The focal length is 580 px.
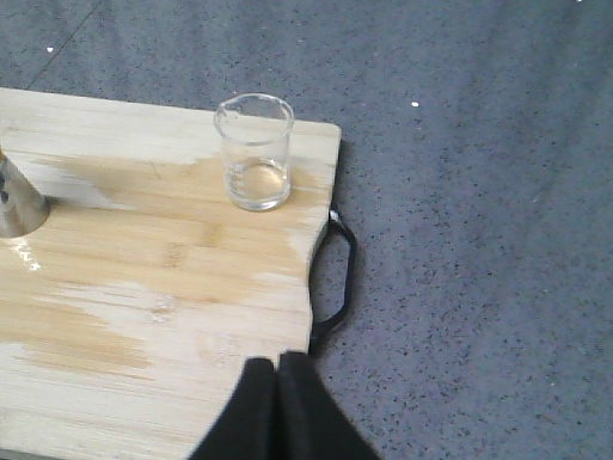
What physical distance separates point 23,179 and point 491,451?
309 mm

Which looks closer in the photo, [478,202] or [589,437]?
[589,437]

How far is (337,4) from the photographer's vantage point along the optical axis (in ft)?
2.01

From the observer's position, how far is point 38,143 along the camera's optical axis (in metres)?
0.42

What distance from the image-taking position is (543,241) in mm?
398

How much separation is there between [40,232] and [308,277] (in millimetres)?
172

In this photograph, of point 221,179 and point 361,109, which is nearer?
point 221,179

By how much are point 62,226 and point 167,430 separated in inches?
6.27

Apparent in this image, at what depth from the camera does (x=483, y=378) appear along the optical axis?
1.073 feet

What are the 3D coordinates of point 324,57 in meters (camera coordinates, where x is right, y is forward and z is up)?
(0.016, 0.544, 0.158)

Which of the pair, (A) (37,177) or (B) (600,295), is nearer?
(B) (600,295)

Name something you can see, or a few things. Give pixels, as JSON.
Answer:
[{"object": "glass beaker", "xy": [253, 153]}]

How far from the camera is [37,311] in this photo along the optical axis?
325 mm

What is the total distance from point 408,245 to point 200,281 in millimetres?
140

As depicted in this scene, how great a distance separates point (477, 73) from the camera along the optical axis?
53.3cm

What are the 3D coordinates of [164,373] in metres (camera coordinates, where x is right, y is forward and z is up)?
(-0.074, 0.301, -0.075)

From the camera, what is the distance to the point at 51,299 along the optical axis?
330 millimetres

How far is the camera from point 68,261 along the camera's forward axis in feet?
1.15
